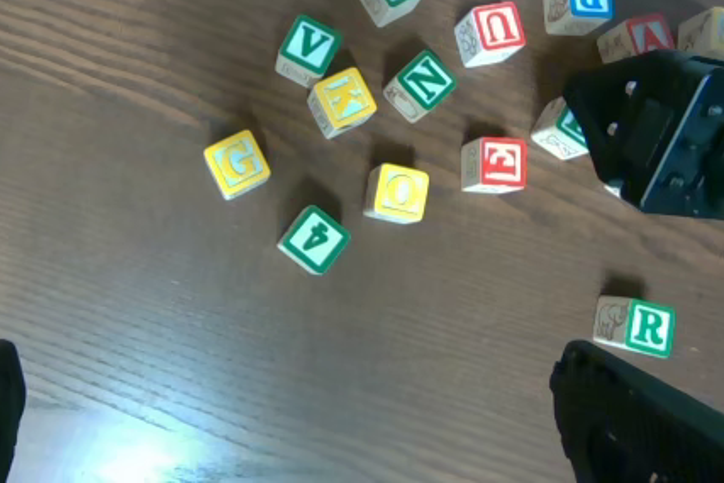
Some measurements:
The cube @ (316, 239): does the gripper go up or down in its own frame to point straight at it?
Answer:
Down.
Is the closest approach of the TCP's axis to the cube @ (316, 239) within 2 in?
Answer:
No.
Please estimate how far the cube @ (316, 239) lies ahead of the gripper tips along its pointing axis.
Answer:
7.8 in.
